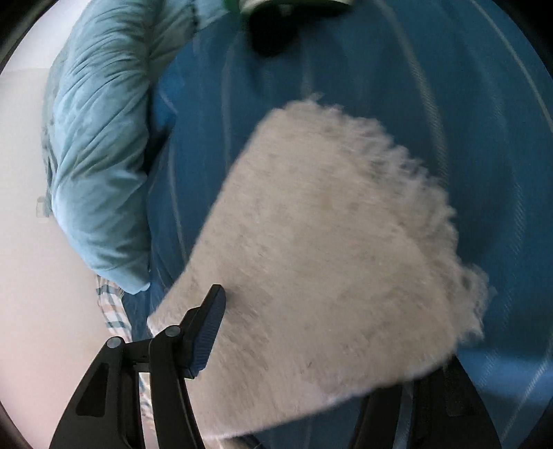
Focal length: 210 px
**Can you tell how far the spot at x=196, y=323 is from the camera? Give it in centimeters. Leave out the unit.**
7.8

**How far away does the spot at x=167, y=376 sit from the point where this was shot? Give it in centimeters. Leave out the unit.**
4.7

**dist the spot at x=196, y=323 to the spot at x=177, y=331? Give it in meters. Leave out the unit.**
0.010

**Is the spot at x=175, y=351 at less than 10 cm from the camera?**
Yes

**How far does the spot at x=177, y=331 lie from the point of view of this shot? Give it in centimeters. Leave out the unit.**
7.0

